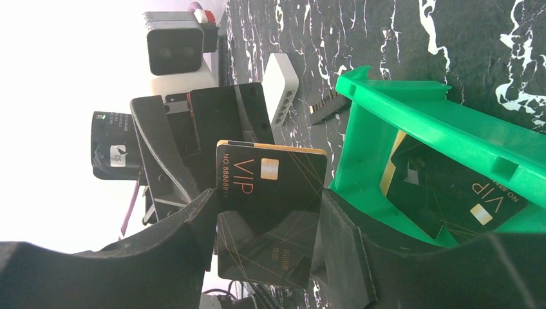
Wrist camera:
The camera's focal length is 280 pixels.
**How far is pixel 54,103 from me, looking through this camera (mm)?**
Approximately 827 mm

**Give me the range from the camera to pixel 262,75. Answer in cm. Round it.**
Approximately 52 cm

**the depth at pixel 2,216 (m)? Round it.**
Approximately 0.80 m

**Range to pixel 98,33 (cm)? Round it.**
Approximately 82 cm

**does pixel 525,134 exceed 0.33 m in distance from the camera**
No

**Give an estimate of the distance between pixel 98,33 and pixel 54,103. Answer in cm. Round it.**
Approximately 25 cm

